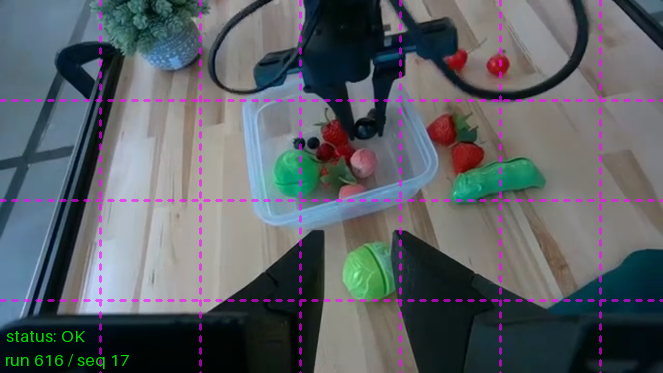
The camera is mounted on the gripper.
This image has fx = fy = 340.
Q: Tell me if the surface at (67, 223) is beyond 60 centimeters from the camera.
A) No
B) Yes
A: A) No
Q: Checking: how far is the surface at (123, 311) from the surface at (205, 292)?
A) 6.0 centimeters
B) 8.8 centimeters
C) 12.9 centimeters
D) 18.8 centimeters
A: B) 8.8 centimeters
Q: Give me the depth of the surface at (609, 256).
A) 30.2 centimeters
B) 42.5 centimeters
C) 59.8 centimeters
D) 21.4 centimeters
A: A) 30.2 centimeters
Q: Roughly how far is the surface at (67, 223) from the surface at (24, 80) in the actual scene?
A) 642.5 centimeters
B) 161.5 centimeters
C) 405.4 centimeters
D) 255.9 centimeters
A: D) 255.9 centimeters
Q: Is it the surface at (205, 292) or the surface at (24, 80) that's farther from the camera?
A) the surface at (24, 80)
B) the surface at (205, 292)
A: A) the surface at (24, 80)
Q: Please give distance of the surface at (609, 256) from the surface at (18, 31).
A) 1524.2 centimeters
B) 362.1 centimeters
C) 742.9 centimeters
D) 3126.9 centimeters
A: B) 362.1 centimeters
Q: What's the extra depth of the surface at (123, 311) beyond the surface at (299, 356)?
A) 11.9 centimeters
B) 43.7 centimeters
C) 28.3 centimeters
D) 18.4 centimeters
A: C) 28.3 centimeters
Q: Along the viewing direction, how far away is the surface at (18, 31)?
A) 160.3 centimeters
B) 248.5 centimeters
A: B) 248.5 centimeters
